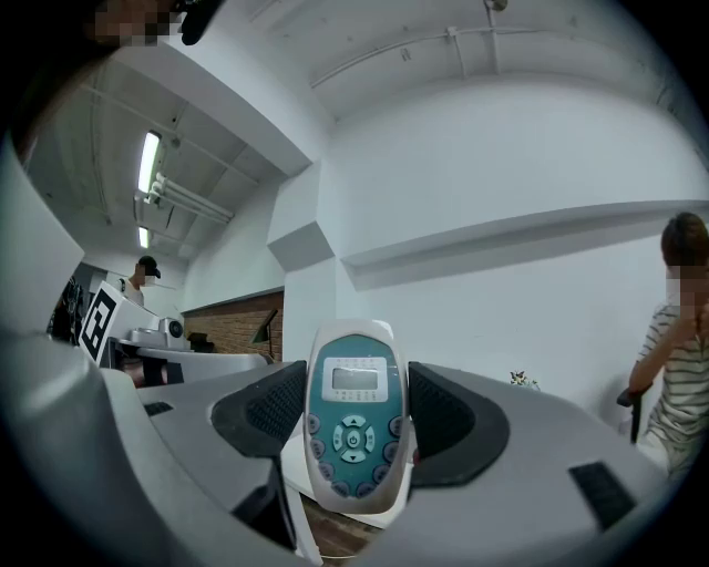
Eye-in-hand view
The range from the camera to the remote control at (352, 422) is 3 in.
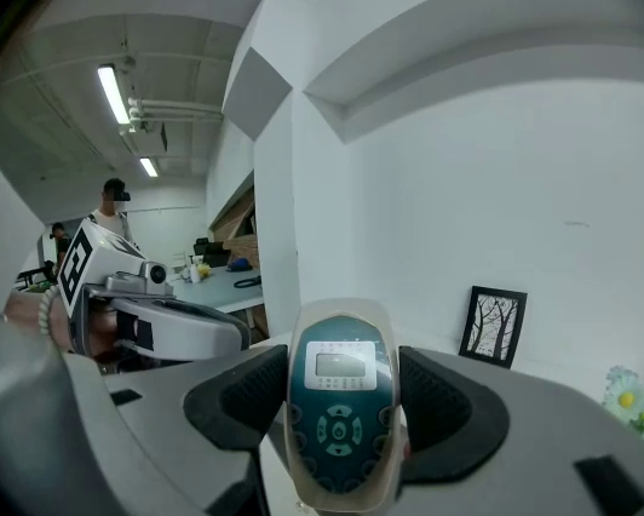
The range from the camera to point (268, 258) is 30 in.
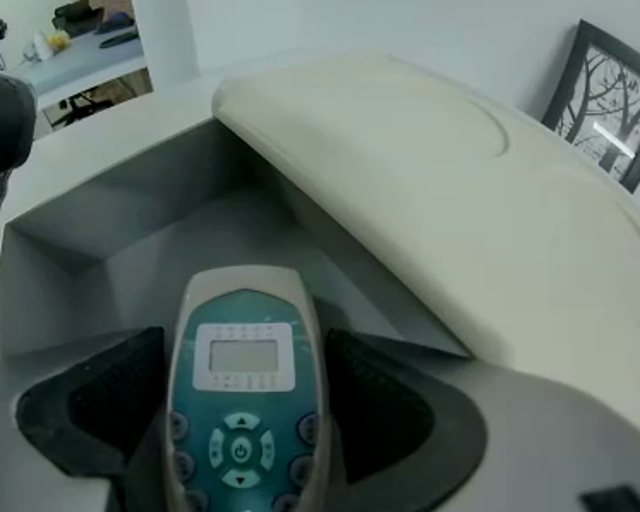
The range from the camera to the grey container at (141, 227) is 5 in.
